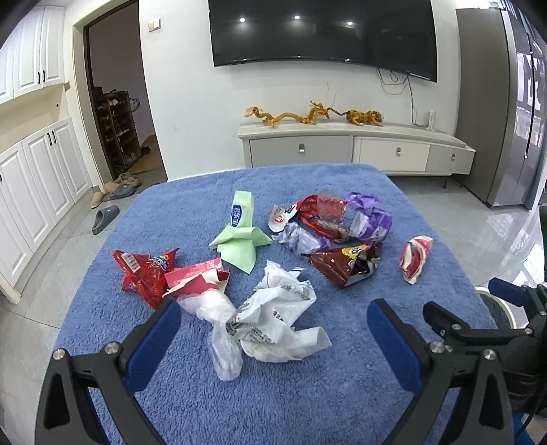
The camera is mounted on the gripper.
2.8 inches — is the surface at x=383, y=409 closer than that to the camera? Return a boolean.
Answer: false
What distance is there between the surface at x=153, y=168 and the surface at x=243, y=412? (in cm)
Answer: 242.0
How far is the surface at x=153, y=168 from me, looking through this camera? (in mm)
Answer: 2068
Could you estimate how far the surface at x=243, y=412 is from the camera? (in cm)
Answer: 13.1
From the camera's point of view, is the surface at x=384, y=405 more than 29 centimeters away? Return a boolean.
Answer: false
